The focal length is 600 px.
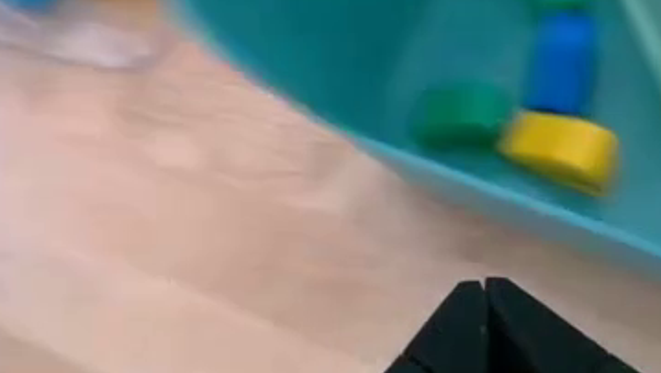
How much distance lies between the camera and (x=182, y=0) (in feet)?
0.497

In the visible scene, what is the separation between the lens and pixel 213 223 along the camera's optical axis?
268mm

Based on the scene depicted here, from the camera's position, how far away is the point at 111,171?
0.303 meters

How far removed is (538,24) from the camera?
0.761 ft

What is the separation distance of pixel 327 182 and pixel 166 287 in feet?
0.272

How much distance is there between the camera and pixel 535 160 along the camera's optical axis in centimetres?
19.7

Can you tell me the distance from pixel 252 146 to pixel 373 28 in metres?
0.079

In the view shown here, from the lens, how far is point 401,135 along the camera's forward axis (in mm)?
241

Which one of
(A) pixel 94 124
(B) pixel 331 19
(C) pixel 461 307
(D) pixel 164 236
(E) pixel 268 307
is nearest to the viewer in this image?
(C) pixel 461 307

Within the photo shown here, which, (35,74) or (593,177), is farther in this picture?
(35,74)

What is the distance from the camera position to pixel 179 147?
0.292m

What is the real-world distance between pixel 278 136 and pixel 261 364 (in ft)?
0.323

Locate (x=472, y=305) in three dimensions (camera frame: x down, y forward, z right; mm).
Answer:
(18, 87, 22)

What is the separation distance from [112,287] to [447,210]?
0.500ft

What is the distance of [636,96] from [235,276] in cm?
17.4

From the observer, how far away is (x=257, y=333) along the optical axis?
24.0cm

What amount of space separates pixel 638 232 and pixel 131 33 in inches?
10.71

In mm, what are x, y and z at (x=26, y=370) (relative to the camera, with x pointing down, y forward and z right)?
(80, 278, -131)

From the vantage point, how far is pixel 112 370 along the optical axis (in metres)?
0.261

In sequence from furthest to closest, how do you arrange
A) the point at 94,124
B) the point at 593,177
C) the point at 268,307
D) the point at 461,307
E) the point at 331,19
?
the point at 94,124 → the point at 268,307 → the point at 331,19 → the point at 593,177 → the point at 461,307

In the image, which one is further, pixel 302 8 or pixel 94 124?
pixel 94 124

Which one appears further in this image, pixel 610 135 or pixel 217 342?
pixel 217 342

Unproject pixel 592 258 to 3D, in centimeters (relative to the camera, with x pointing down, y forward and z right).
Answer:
(2.5, 19.8, 9.2)
